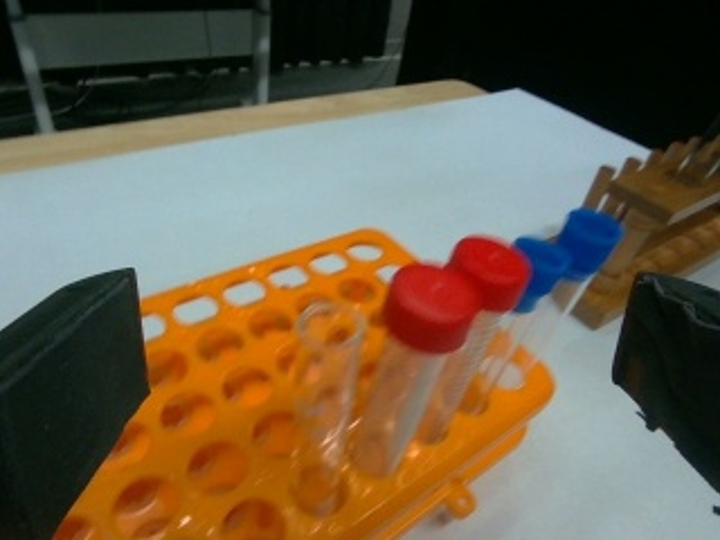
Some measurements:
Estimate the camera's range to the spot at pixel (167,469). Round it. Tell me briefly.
I'd estimate 6 in.
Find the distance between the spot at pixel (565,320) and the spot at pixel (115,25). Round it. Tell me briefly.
Roughly 65 in in a straight line.
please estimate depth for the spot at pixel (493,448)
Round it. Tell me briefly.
Looks like 8 in.
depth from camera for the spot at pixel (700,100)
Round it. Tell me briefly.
The depth is 36 in.
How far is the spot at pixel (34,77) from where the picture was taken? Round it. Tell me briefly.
The depth is 54 in.
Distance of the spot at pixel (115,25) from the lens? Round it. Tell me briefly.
It's about 57 in away.
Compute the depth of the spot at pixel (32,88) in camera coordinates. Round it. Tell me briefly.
The spot at pixel (32,88) sits about 54 in away.
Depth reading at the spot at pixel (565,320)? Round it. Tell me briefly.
The spot at pixel (565,320) sits about 12 in away.
